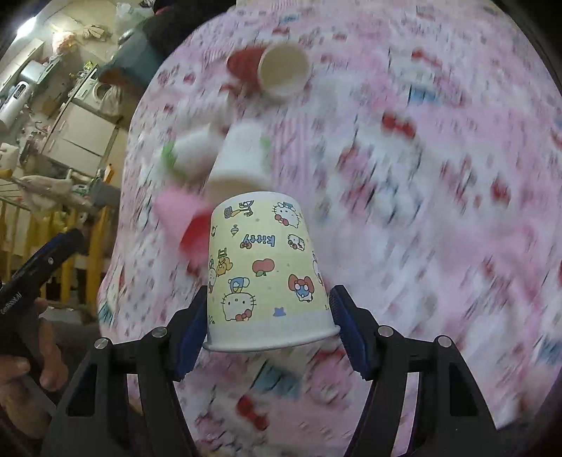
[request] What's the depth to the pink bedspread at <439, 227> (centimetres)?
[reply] 15.8
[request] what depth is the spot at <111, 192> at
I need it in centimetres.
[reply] 122.0
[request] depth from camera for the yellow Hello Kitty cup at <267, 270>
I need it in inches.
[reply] 3.3
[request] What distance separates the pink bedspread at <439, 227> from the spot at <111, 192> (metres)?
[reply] 1.713
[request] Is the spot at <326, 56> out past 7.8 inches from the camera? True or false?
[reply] true
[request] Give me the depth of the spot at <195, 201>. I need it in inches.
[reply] 8.7
